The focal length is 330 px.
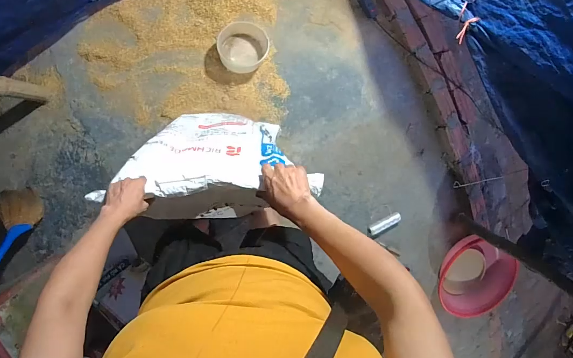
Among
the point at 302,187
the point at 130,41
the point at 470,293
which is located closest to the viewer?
the point at 302,187

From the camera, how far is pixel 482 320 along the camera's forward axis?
5.126ft

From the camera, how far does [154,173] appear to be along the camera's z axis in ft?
1.97

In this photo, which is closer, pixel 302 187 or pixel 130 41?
pixel 302 187

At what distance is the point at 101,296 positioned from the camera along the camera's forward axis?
1.10m

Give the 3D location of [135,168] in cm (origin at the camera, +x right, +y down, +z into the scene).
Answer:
(-30.5, -2.6, 62.5)

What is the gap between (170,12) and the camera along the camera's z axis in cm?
110.8

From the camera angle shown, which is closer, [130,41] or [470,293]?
[130,41]

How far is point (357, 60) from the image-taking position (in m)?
1.29

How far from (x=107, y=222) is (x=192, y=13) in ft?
3.21

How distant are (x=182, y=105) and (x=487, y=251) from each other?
5.164ft

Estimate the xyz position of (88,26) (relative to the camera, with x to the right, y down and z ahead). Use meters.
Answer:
(-0.739, -0.631, 1.027)

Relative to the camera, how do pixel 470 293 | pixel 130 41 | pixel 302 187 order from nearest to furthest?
pixel 302 187 → pixel 130 41 → pixel 470 293

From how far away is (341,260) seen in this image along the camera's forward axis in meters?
0.41

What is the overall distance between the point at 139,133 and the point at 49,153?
1.325 ft

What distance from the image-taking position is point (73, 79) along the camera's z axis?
3.472 ft

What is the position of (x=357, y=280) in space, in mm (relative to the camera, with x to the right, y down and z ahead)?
(91, 124, 391)

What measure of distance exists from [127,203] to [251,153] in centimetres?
33.5

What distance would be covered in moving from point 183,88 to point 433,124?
3.532ft

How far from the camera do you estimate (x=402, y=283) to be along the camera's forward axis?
341mm

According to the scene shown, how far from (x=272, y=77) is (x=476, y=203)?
1.11 m

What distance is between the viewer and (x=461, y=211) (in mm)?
1440
